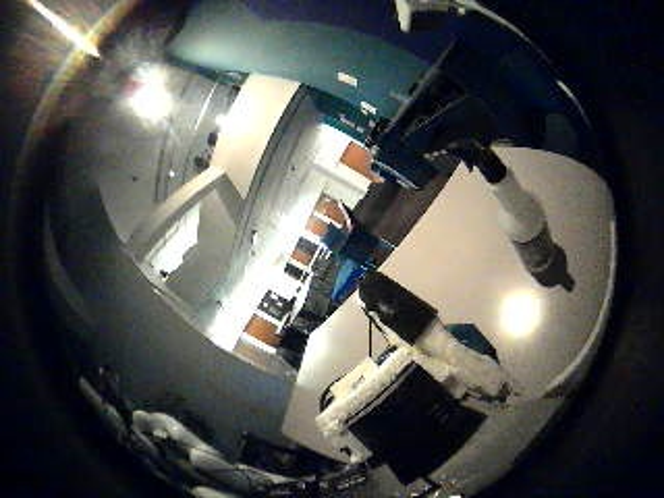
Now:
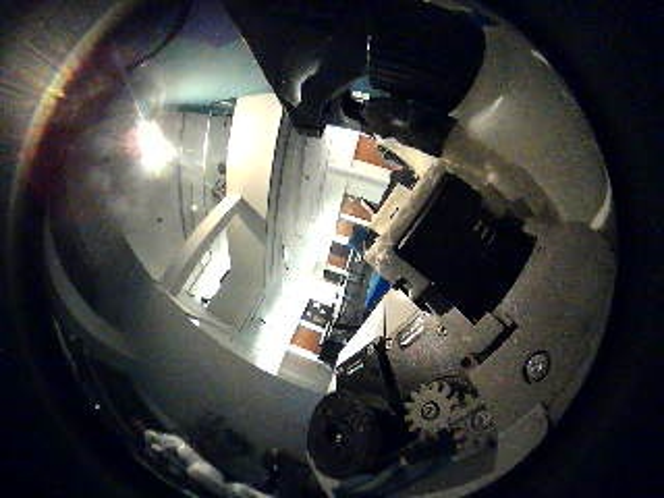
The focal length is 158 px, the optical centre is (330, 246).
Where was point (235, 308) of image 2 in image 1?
[195, 286]
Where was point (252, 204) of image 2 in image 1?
[233, 182]
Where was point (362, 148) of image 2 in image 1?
[349, 153]
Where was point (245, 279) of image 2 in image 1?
[211, 257]
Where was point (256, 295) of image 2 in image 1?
[218, 276]
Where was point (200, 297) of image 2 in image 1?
[159, 270]
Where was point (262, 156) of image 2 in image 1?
[256, 137]
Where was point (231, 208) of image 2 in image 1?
[212, 181]
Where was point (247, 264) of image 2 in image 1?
[216, 243]
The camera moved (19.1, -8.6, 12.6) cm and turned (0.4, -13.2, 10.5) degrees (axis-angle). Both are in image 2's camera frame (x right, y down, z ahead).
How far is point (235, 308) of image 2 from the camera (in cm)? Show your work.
Match in image 1: (195, 286)
Lens distortion: too large to triangulate
Depth by eye ≈ 398.0 cm
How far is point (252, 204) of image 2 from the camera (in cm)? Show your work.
Match in image 1: (233, 182)
Lens distortion: too large to triangulate
Depth by eye ≈ 358.4 cm
